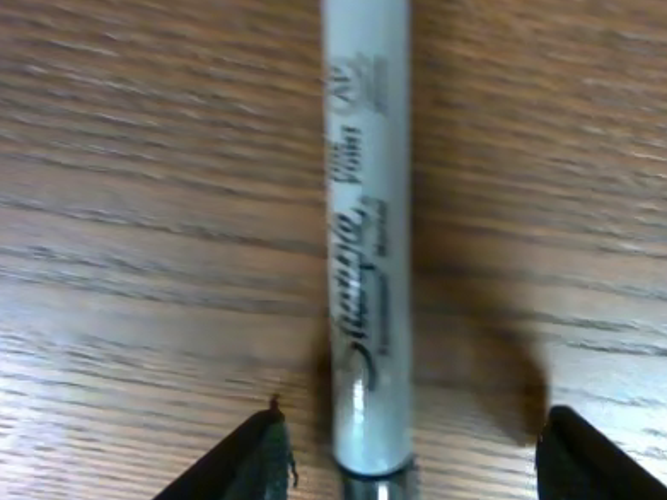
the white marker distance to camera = 77 mm
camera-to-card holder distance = not visible
